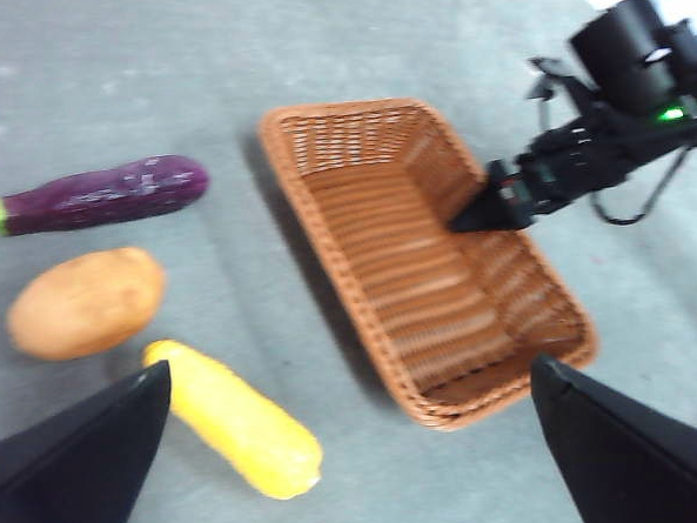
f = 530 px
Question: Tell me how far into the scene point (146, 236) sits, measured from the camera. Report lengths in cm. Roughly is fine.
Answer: 42

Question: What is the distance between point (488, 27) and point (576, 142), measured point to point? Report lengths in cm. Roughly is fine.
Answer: 49

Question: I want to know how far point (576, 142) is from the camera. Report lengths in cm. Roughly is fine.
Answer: 40

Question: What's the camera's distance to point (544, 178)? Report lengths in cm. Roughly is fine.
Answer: 43

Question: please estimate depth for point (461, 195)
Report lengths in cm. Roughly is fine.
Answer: 51

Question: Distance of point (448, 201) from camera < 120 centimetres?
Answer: Yep

